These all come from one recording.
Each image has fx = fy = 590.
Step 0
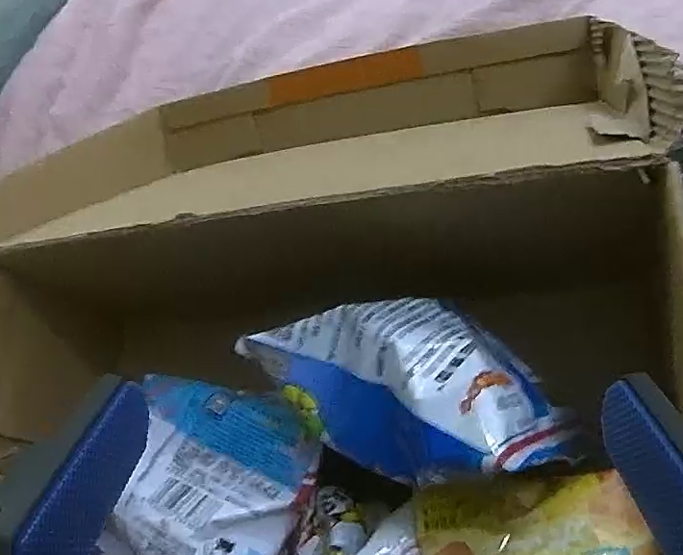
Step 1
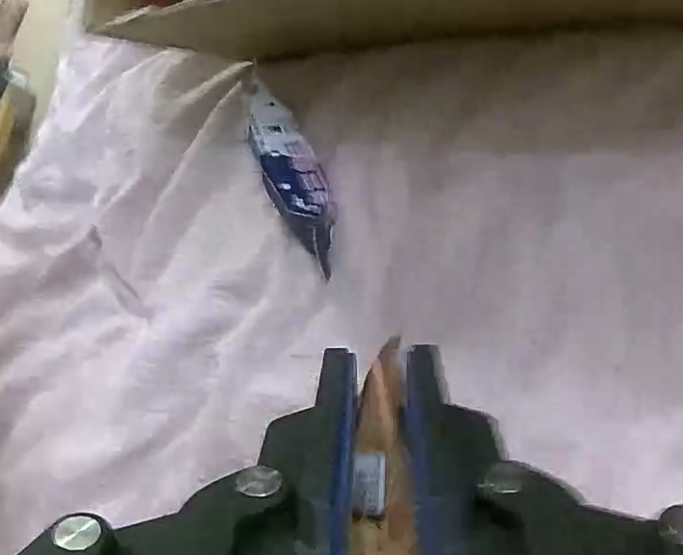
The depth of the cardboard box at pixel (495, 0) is 5.6 in.
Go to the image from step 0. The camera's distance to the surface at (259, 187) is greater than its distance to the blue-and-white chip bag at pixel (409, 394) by 2.4 in.
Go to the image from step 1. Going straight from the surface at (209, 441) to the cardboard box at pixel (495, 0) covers 6.7 in.
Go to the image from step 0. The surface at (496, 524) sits 6.1 in from the camera.
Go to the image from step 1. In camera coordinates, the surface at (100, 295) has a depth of 10.4 in.
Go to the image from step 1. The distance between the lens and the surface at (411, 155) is 7.4 in.
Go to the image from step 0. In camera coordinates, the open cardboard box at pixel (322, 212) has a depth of 7.2 in.
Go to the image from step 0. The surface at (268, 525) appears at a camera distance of 8.0 in.
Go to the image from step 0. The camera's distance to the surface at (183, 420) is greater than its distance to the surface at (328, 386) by 1.4 in.
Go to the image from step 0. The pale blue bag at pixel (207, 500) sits 7.9 in from the camera.
